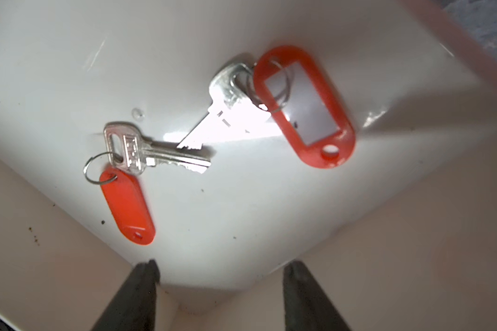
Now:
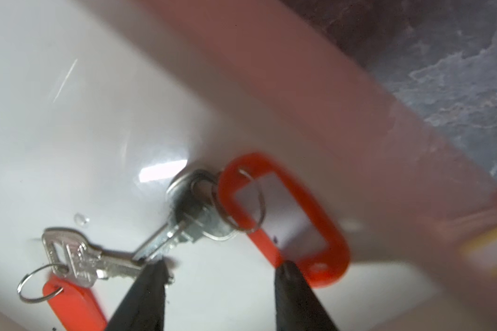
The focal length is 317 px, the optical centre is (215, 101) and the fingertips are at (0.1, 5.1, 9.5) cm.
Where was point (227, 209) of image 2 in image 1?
[258, 96]
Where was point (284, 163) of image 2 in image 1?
[309, 53]
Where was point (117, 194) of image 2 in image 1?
[171, 90]
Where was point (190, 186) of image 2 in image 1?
[231, 79]
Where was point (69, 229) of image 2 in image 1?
[126, 123]
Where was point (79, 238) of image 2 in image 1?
[134, 131]
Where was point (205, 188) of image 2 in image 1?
[242, 79]
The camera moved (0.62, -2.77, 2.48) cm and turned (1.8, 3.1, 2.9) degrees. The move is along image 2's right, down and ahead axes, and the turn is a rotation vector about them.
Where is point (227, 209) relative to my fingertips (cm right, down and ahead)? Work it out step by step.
Same point in image 1: (258, 96)
Lens distortion: small
Corrected for the turn = (258, 96) rotated by (-1.8, -3.1, -2.9) degrees = (241, 104)
Parallax in y = 104 - 209 = -105 px
Pixels from centre = 104 - 101 = 3 px
Depth = (focal length · move down - pixels from centre · move ahead) / parallax = (317 · (-2.77) - 3 · 2.48) / (-105) = (-878.09 - 7.44) / (-105) = -885.53 / (-105) = 8.4 cm
Right of the camera ≈ 0.3 cm
Down from the camera ≈ 2.7 cm
Offset = (right, down, depth) - fingertips = (0.3, 2.7, 8.4) - (0.1, 5.1, 9.5) = (0.2, -2.4, -1.1) cm
If I closed now, would that point be between the fingertips? no
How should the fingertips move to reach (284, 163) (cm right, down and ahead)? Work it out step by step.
Same point in image 1: (309, 53)
Lens distortion: small
Corrected for the turn = (309, 53) rotated by (-1.8, -3.1, -2.9) degrees = (288, 60)
Parallax in y = 60 - 163 = -103 px
Pixels from centre = 60 - 101 = -41 px
Depth = (focal length · move down - pixels from centre · move ahead) / parallax = (317 · (-2.77) - (-41) · 2.48) / (-103) = (-878.09 - (-101.68)) / (-103) = -776.41 / (-103) = 7.5 cm
Right of the camera = (x - centre x) · depth / focal length = (284 - 215) · 7.5 / 317 = 1.6 cm
Down from the camera = (y - centre y) · depth / focal length = (163 - 101) · 7.5 / 317 = 1.5 cm
Offset = (right, down, depth) - fingertips = (1.6, 1.5, 7.5) - (0.1, 5.1, 9.5) = (1.5, -3.6, -2.0) cm
If I closed now, would that point be between the fingertips? no
